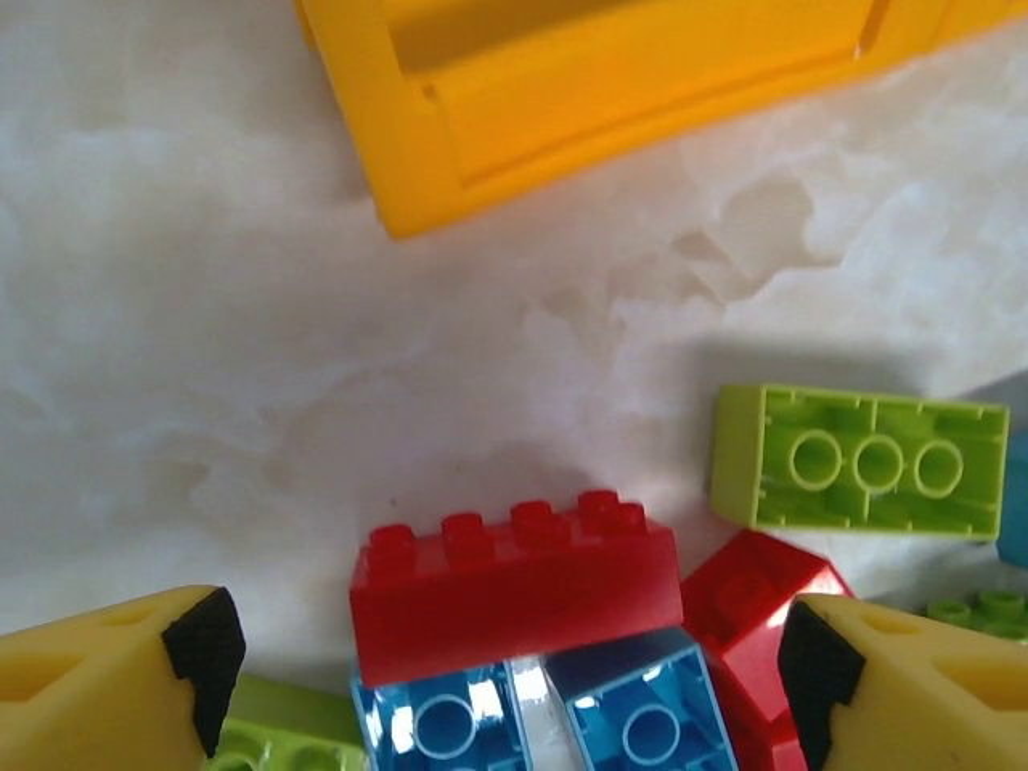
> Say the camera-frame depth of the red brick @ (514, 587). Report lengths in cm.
12.2 centimeters, roughly.
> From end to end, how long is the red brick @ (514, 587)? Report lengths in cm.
6.4 centimeters or so.
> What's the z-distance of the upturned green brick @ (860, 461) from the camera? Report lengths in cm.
The camera is 15.1 centimeters from the upturned green brick @ (860, 461).
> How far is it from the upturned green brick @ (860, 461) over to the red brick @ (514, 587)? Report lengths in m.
It comes to 0.091 meters.
